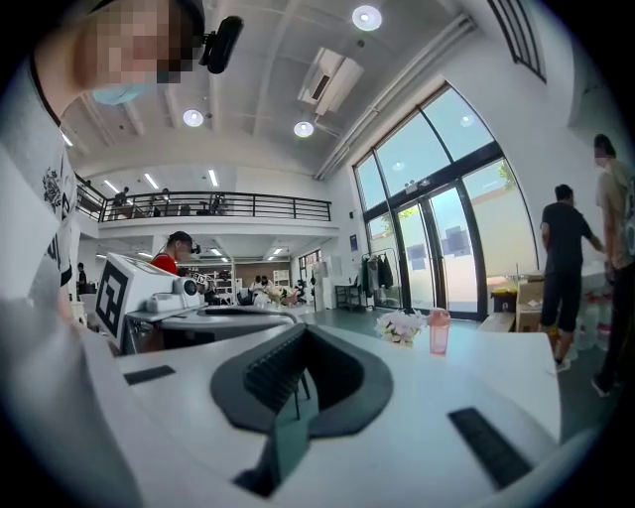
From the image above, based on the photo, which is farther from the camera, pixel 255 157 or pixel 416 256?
pixel 255 157

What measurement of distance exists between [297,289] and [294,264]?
1149 mm

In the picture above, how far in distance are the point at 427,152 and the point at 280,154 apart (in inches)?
167.09

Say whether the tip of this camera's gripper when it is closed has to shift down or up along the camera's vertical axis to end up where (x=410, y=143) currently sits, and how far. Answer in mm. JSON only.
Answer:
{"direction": "up", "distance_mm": 2431}

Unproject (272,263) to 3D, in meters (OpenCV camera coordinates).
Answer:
(-1.744, 0.482, 6.815)

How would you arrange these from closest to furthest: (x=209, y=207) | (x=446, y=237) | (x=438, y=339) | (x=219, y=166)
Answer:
(x=438, y=339), (x=446, y=237), (x=209, y=207), (x=219, y=166)

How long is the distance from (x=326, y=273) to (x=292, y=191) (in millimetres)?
2902

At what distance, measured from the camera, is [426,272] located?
2459 mm

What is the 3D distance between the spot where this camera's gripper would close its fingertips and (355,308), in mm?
4173

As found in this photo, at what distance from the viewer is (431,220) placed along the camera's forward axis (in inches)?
92.17

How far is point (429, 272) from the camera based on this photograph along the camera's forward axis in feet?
7.870

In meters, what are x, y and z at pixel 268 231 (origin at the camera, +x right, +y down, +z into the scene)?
(-1.116, -0.575, 3.920)

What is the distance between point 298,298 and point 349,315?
354.2 centimetres

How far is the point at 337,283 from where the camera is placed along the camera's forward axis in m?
4.473

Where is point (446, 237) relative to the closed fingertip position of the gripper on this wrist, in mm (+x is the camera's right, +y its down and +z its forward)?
(2426, -326, 1988)

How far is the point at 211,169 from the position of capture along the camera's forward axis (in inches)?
168.97

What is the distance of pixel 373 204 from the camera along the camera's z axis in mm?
3666

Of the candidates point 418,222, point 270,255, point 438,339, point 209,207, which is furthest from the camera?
point 270,255

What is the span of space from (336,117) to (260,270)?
641.1 centimetres

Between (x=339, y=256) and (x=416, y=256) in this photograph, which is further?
(x=339, y=256)

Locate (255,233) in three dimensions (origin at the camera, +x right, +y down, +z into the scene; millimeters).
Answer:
(-1429, -510, 3786)

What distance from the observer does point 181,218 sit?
298.6 centimetres

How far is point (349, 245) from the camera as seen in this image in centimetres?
424.1

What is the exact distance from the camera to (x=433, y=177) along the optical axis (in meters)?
2.149

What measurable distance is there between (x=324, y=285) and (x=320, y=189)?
3333 mm

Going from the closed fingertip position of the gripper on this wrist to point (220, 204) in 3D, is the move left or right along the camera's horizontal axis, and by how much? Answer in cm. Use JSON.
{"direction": "left", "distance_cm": 249.5}

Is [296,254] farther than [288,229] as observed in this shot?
Yes
